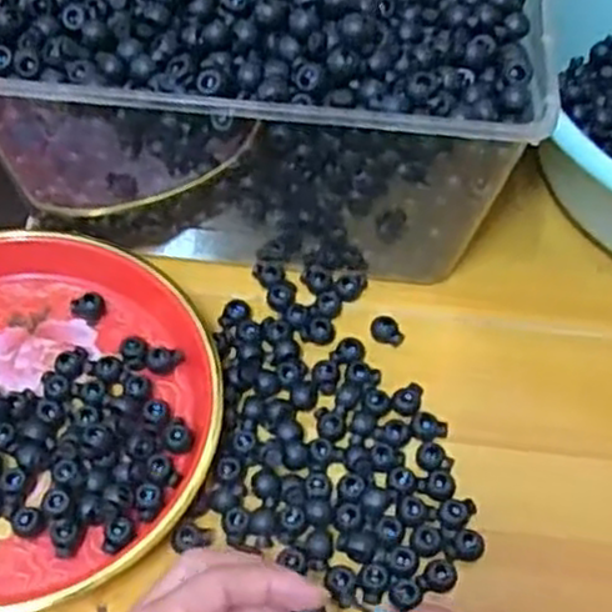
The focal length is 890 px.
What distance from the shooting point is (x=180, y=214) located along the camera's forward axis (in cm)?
48.9

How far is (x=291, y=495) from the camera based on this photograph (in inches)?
17.16

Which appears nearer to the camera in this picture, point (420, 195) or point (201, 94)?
point (201, 94)

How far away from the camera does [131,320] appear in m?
0.500

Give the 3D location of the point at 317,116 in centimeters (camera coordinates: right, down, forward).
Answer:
(0.5, -8.6, 40.9)

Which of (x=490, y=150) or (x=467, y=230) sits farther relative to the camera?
(x=467, y=230)

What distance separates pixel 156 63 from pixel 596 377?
290 millimetres

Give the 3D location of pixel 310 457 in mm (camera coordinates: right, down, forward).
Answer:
(2, 78, 454)

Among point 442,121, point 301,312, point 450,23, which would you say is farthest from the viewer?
point 301,312

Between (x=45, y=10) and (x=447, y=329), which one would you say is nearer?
(x=45, y=10)

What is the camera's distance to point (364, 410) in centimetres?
47.1

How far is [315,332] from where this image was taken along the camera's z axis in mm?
498

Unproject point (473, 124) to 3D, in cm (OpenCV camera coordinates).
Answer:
(7.5, -8.2, 41.0)

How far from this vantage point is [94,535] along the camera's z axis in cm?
42.6

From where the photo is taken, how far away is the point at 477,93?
43.5cm

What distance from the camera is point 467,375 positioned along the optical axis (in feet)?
1.651

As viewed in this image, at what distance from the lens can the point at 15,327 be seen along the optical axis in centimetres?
49.1

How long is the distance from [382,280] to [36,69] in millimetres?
228

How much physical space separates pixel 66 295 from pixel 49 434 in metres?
0.091

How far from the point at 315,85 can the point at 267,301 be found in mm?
137

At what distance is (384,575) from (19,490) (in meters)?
0.185

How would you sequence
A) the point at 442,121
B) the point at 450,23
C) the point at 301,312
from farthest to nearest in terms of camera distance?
the point at 301,312 → the point at 450,23 → the point at 442,121

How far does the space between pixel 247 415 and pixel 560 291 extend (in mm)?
214
